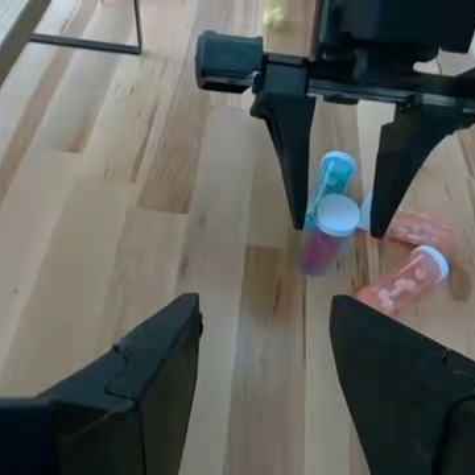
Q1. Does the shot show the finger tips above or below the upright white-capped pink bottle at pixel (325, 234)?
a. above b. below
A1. b. below

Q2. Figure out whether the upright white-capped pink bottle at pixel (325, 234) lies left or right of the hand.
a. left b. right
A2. b. right

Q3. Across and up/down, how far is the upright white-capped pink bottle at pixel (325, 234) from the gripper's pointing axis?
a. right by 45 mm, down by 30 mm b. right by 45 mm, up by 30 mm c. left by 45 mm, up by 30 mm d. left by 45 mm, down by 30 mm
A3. a. right by 45 mm, down by 30 mm

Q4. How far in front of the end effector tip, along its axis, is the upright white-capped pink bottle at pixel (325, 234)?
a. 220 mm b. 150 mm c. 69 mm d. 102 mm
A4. b. 150 mm

